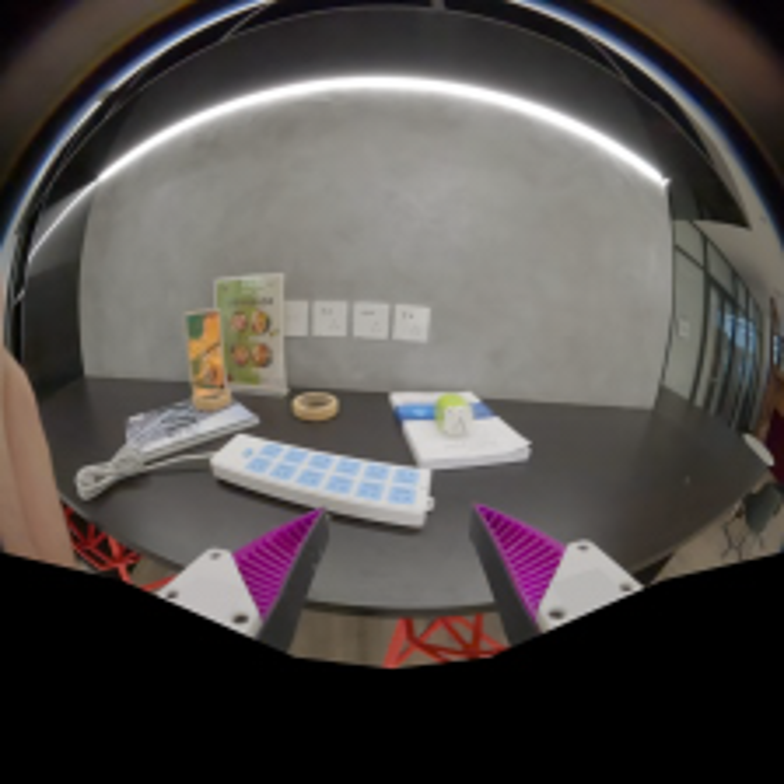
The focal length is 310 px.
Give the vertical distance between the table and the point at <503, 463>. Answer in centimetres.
0.0 centimetres
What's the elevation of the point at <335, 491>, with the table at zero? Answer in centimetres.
3.8 centimetres
